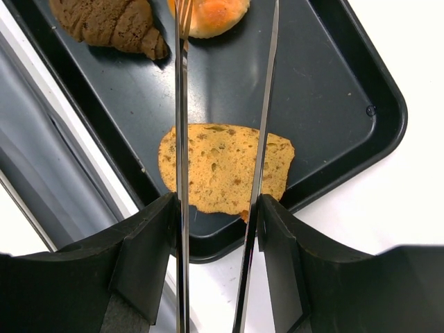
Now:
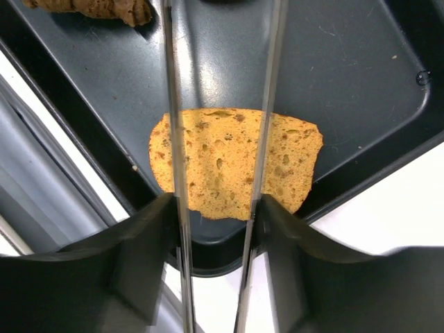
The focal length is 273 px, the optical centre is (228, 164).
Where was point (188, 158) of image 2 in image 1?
[189, 161]
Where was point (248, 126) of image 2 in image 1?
[237, 139]
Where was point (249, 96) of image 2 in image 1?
[239, 117]
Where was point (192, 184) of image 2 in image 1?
[191, 182]
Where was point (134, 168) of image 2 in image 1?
[142, 170]
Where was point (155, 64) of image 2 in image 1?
[167, 89]
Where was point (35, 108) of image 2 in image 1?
[65, 117]
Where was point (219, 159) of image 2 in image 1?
[214, 164]
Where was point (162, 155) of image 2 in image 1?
[169, 158]
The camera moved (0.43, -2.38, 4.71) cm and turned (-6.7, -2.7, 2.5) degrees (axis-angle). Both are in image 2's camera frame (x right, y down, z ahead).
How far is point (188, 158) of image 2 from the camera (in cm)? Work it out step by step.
Match in image 1: (189, 161)
Lens distortion: small
Corrected for the turn = (189, 161) rotated by (6.7, 2.7, -2.5) degrees = (201, 130)
Parallax in y = 130 - 158 = -28 px
Pixels from centre = 130 - 164 = -34 px
Depth = (focal length * move down - pixels from centre * move ahead) / parallax = (273 * (-2.38) - (-34) * 4.71) / (-28) = (-649.74 - (-160.14)) / (-28) = -489.6 / (-28) = 17.5 cm
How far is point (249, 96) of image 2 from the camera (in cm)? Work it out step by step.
Match in image 1: (239, 117)
Lens distortion: small
Corrected for the turn = (239, 117) rotated by (6.7, 2.7, -2.5) degrees = (250, 82)
Parallax in y = 82 - 96 = -14 px
Pixels from centre = 82 - 164 = -82 px
Depth = (focal length * move down - pixels from centre * move ahead) / parallax = (273 * (-2.38) - (-82) * 4.71) / (-14) = (-649.74 - (-386.22)) / (-14) = -263.52 / (-14) = 18.8 cm
